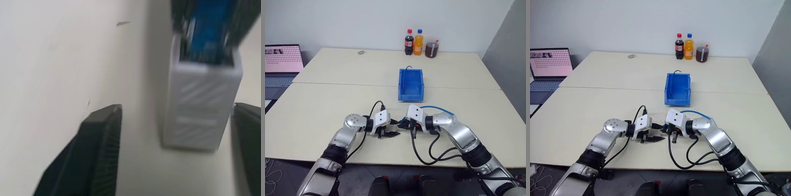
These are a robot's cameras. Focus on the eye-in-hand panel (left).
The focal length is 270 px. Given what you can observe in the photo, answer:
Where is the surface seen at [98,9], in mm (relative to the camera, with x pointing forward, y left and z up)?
(149, 17, 49)

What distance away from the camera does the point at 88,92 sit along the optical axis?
0.391 ft

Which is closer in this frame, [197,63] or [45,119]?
[197,63]

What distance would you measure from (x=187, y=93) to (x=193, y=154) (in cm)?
2.9

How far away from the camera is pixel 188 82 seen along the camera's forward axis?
7.7 cm

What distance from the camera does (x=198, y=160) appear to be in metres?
0.10

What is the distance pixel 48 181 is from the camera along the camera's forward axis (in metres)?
0.07

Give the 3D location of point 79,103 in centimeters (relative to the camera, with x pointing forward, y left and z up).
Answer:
(11.7, 2.1, -0.2)

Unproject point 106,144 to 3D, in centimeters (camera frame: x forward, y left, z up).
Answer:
(8.0, 0.7, -1.3)

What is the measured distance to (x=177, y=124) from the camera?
8.9 centimetres

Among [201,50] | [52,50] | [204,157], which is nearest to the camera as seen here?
[201,50]

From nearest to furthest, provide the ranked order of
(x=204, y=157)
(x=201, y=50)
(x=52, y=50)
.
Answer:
(x=201, y=50) < (x=204, y=157) < (x=52, y=50)

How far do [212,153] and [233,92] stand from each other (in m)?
0.03

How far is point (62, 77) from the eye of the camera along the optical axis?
4.94 inches

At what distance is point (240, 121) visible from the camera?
95 millimetres

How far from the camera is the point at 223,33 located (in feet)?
0.22

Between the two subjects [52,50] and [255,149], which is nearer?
[255,149]

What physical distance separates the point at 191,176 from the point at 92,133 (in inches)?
1.55

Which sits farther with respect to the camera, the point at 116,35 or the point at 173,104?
the point at 116,35

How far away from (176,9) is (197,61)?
0.02 m

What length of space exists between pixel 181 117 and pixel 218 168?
2.5cm

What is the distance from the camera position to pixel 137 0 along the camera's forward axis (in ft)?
0.49

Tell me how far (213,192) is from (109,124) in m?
0.04
